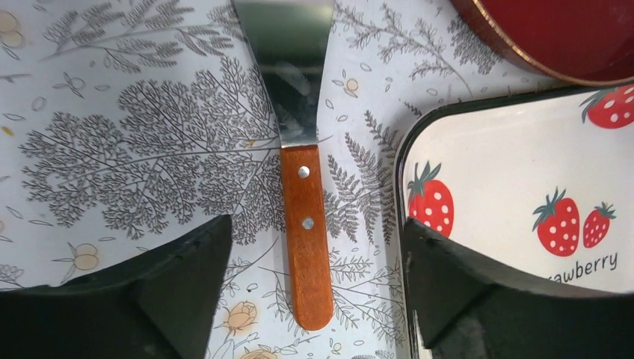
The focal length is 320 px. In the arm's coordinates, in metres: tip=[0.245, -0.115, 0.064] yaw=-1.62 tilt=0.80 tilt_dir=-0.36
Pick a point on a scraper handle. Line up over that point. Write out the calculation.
Scraper handle: pixel (302, 191)
Spot straight below the gripper: (293, 207)
Offset right in the picture ~ 0.006 m
Offset up in the picture ~ 0.009 m
Picture right, in the arm's axes = (cos(yaw), sin(yaw)) = (cos(-1.62), sin(-1.62)) = (-0.049, -0.999)
Picture up, in the arm's axes = (-sin(yaw), cos(yaw)) = (0.999, -0.049)
Move = offset right * picture right + offset up * picture up = 0.006 * (-0.049, -0.999) + 0.009 * (0.999, -0.049) = (0.009, -0.006) m
Goal = tip + move = (0.245, -0.115) + (0.009, -0.006) = (0.254, -0.121) m
Length of the move = sqrt(0.009**2 + (-0.006)**2) = 0.011 m
Lined up before the move (within 0.02 m)? 0.011 < 0.02, so yes
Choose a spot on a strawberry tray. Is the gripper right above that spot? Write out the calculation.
Strawberry tray: pixel (516, 164)
Spot straight below the gripper: (293, 207)
Offset right in the picture ~ 0.176 m
Offset up in the picture ~ 0.022 m
Picture right, in the arm's axes = (cos(yaw), sin(yaw)) = (cos(-1.62), sin(-1.62)) = (-0.049, -0.999)
Picture up, in the arm's axes = (-sin(yaw), cos(yaw)) = (0.999, -0.049)
Move = offset right * picture right + offset up * picture up = 0.176 * (-0.049, -0.999) + 0.022 * (0.999, -0.049) = (0.013, -0.177) m
Goal = tip + move = (0.245, -0.115) + (0.013, -0.177) = (0.258, -0.292) m
Length of the move = sqrt(0.013**2 + (-0.177)**2) = 0.177 m
Lined up (within 0.02 m)? 0.177 >= 0.02, so no
